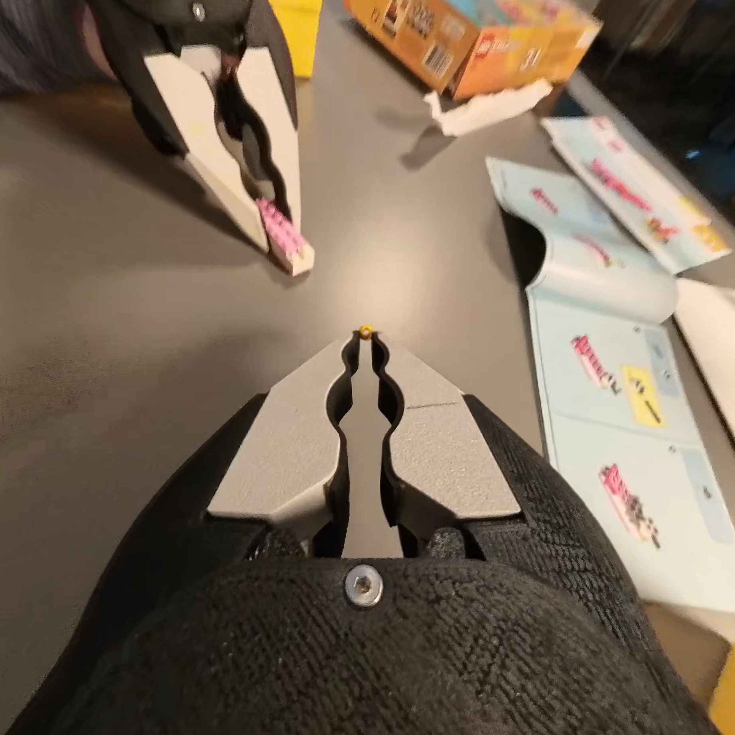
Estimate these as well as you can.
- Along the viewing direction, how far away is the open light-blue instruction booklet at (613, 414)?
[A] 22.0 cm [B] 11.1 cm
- [A] 22.0 cm
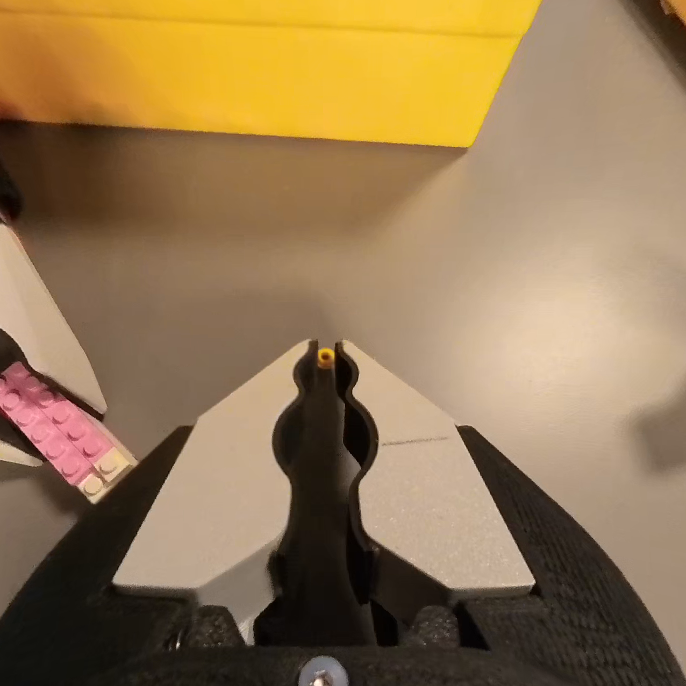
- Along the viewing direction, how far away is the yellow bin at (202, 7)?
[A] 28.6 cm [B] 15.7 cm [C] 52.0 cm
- [B] 15.7 cm
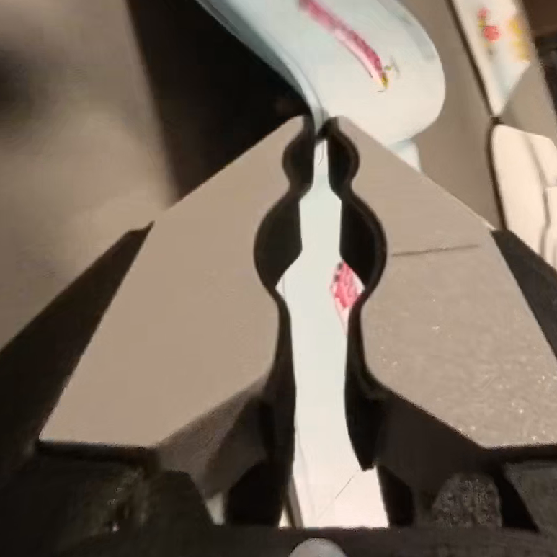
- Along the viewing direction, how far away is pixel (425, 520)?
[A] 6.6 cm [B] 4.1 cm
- [A] 6.6 cm
